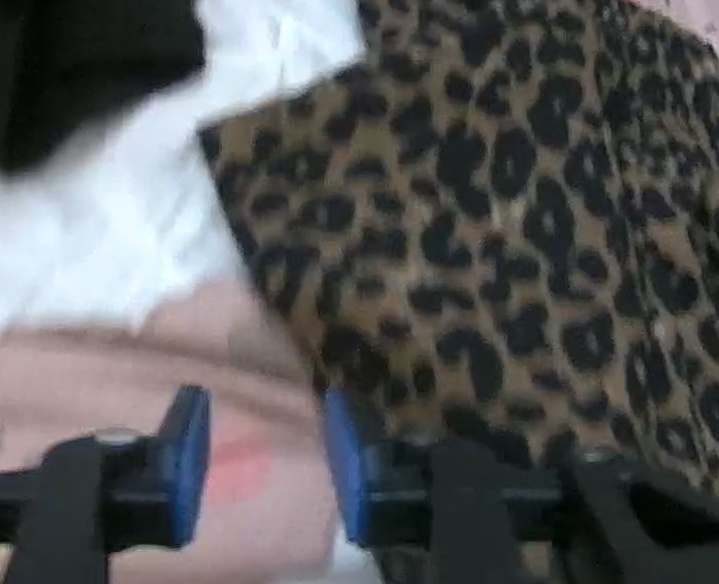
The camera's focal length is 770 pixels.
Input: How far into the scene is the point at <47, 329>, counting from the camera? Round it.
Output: Depth: 25 centimetres.
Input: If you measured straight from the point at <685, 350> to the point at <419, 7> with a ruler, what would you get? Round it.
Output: I'd say 18 centimetres.
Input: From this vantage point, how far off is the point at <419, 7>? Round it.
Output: Around 30 centimetres.
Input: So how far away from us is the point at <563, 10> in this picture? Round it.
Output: Roughly 31 centimetres from the viewpoint.
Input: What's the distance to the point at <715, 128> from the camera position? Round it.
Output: The camera is 33 centimetres from the point at <715, 128>.
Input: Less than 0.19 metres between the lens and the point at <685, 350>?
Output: No
